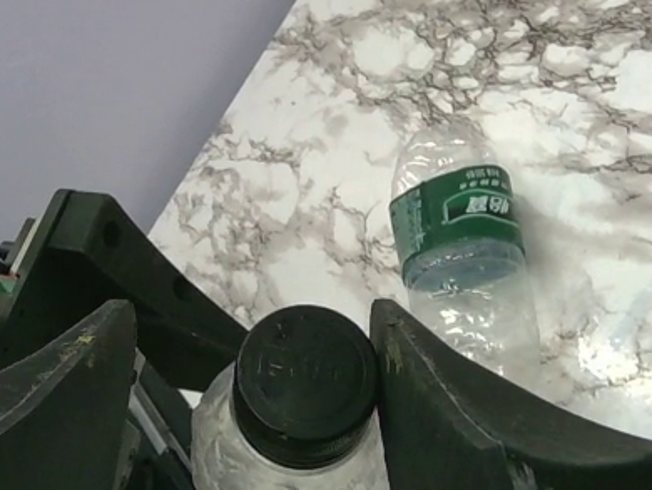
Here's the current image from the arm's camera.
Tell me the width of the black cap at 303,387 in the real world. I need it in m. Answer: 0.028 m
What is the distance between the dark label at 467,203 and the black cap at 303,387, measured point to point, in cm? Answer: 27.3 cm
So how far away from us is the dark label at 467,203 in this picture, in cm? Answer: 37.8 cm
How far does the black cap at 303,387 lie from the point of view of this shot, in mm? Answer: 130 mm
